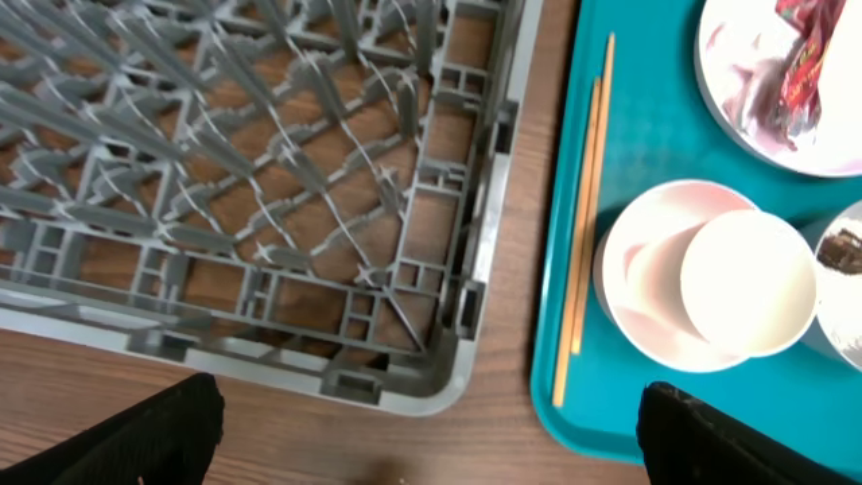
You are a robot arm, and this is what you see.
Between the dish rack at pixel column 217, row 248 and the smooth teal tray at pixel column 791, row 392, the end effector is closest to the dish rack.
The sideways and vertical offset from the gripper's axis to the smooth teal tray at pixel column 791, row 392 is 0.263 m right and 0.165 m down.
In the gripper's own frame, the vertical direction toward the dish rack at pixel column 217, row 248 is down.
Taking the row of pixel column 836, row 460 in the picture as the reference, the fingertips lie above it.
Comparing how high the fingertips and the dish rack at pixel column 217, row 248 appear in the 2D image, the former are lower.
